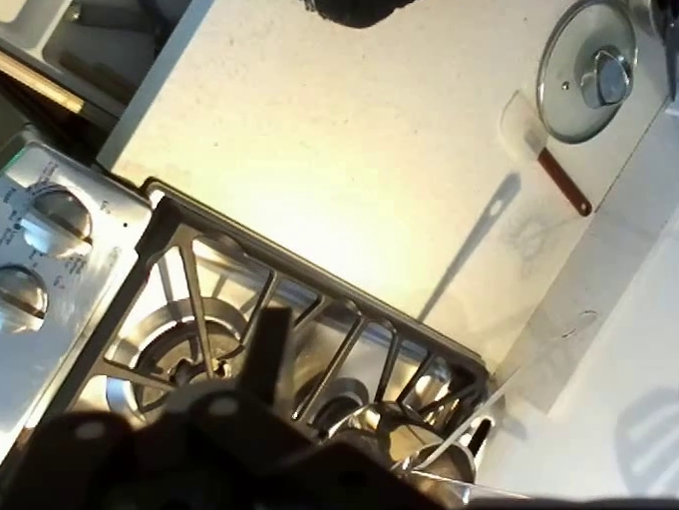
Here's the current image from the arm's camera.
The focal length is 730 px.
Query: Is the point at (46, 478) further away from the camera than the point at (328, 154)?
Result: No
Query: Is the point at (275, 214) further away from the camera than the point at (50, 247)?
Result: Yes
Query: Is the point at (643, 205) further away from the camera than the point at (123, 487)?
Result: Yes
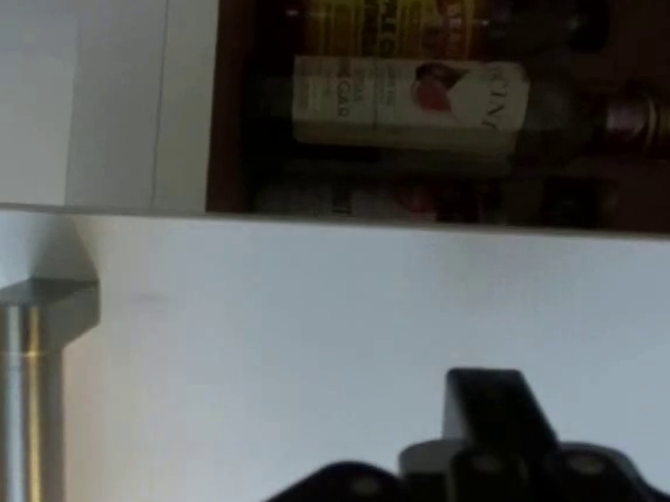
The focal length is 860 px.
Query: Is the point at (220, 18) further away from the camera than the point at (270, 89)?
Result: No
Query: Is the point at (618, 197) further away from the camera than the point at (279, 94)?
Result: Yes
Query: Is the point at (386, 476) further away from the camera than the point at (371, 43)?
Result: No
